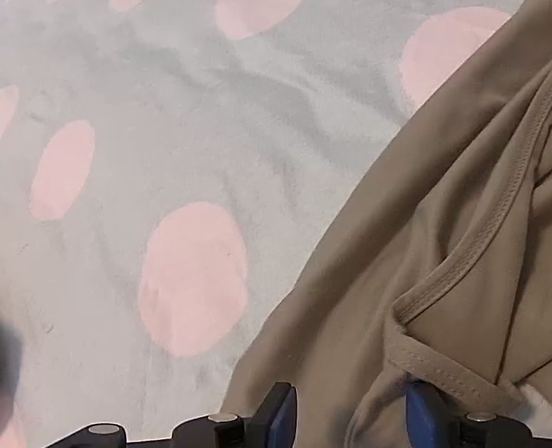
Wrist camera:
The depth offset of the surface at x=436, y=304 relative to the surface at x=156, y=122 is -14.9cm.
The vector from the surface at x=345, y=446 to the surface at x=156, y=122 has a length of 23.2cm.
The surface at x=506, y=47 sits 22.0cm from the camera.
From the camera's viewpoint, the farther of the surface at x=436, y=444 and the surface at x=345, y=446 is the surface at x=345, y=446.
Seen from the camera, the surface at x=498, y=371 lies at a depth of 17.5cm.
